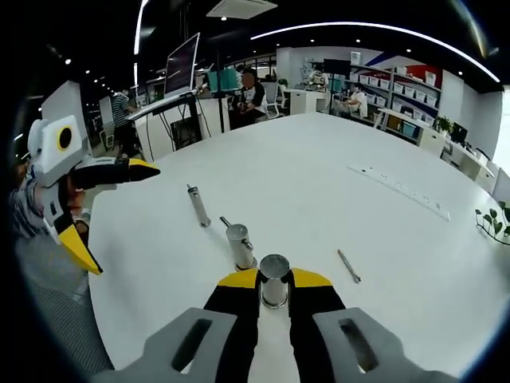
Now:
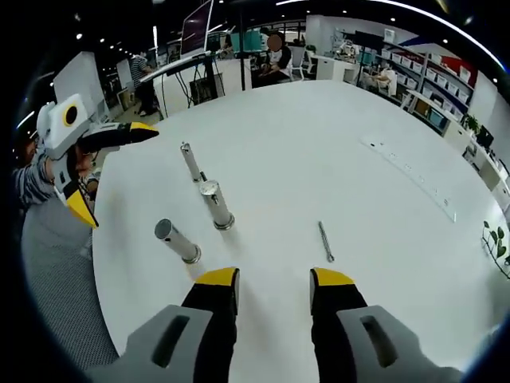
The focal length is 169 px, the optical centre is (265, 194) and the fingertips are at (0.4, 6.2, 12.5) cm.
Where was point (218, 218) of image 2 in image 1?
[242, 262]
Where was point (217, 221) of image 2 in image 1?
[239, 265]
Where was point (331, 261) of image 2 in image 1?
[357, 282]
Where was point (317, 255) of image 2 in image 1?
[343, 279]
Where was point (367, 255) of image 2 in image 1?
[386, 269]
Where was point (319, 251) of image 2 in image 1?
[344, 276]
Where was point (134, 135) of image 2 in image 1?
[133, 172]
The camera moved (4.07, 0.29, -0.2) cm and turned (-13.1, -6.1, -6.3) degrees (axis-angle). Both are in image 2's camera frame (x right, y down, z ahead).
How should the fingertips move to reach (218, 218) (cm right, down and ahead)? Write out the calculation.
Match in image 1: (242, 262)
Lens distortion: small
Without the rotation = (242, 262) rotated by (13.1, 6.1, 6.3) degrees = (256, 218)
Disparity in x = 256 - 218 = 38 px
Pixels from centre = 256 - 265 = -9 px
Depth = (focal length * move right - pixels from centre * move ahead) / disparity = (169 * 4.07 - (-9) * (-0.2)) / 38 = (687.83 - 1.8) / 38 = 686.03 / 38 = 18.1 cm
Right of the camera ~ -5.2 cm
Down from the camera ~ 2.6 cm
From the fingertips = (right, down, depth) - fingertips = (-5.2, 2.6, 18.1) - (0.4, 6.2, 12.5) = (-5.6, -3.6, 5.6) cm
Between the fingers? no
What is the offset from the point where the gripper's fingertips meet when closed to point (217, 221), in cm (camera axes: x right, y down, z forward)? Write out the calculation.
Match in image 1: (239, 265)
Lens distortion: small
Without the rotation = (239, 265) rotated by (13.1, 6.1, 6.3) degrees = (253, 220)
Disparity in x = 253 - 217 = 36 px
Pixels from centre = 253 - 265 = -12 px
Depth = (focal length * move right - pixels from centre * move ahead) / disparity = (169 * 4.07 - (-12) * (-0.2)) / 36 = (687.83 - 2.4) / 36 = 685.43 / 36 = 19.0 cm
Right of the camera ~ -5.7 cm
Down from the camera ~ 3.1 cm
From the fingertips = (right, down, depth) - fingertips = (-5.7, 3.1, 19.0) - (0.4, 6.2, 12.5) = (-6.1, -3.1, 6.5) cm
Between the fingers? no
